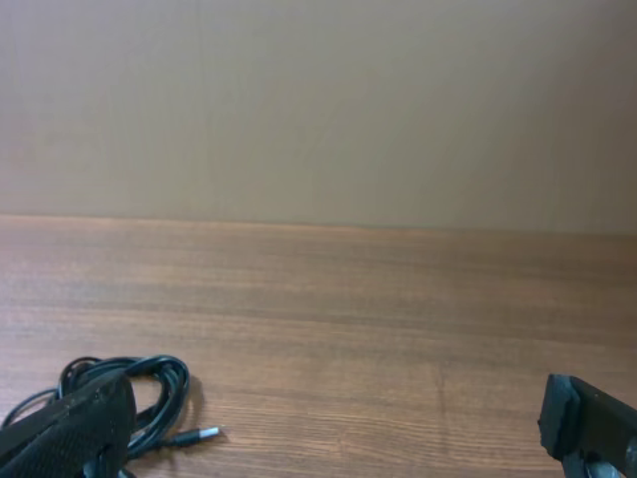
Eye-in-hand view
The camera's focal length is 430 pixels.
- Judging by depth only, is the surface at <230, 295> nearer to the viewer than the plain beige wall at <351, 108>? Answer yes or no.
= Yes.
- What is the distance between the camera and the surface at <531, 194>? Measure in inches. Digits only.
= 22.9
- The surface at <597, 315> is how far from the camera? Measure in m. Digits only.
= 0.424
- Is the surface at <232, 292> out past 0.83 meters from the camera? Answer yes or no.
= No.
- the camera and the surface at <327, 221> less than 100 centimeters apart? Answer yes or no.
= Yes.
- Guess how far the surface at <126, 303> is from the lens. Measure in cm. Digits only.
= 46.4
